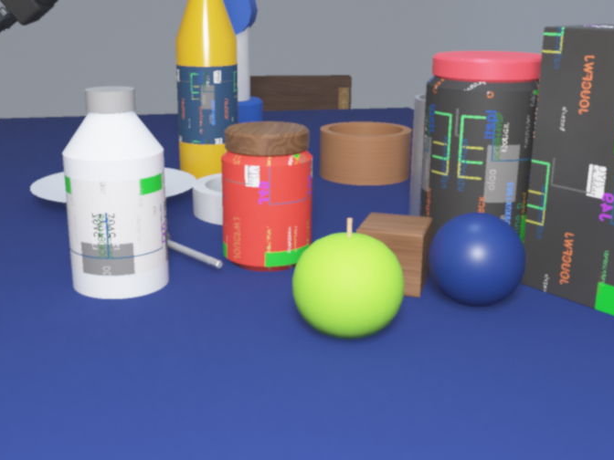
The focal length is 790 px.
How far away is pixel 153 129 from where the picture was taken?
1.084 m

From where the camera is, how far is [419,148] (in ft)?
2.090

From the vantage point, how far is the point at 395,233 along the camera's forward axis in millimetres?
486

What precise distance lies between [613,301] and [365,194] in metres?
0.309

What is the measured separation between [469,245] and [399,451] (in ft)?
0.520

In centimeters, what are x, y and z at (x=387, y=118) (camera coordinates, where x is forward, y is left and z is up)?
(118.9, -12.1, 16.8)

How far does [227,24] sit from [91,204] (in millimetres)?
338

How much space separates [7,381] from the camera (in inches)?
14.97

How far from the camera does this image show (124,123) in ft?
1.545

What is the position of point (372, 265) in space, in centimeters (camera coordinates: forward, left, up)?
(40.9, -3.4, -1.8)

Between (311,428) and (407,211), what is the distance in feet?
1.208

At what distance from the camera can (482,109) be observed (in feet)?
1.717

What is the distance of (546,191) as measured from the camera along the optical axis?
49.2 centimetres

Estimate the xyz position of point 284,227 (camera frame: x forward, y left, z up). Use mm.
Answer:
(523, 15, 2)

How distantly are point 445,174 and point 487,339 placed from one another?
0.486 ft

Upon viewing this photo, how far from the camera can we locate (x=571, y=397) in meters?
0.376

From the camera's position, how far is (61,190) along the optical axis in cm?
70.9

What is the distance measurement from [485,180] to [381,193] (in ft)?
0.705
